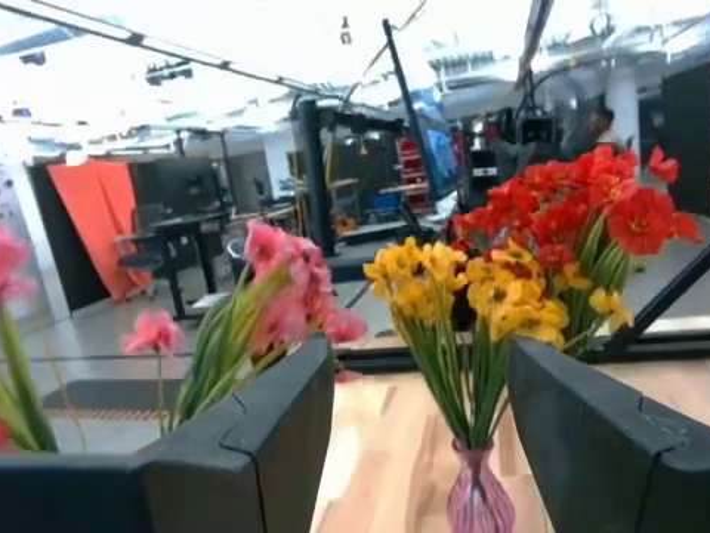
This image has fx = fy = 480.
How far is the spot at [93, 145] from where the picture was taken in metres?
The camera is 5.12 metres from the spot at [93, 145].
Could you check which is nearer to the camera, the spot at [80, 361] or the spot at [172, 240]?
The spot at [80, 361] sits closer.
Let me know the depth of the spot at [201, 228]. Use metres.
It's roughly 4.37 metres from the lens.
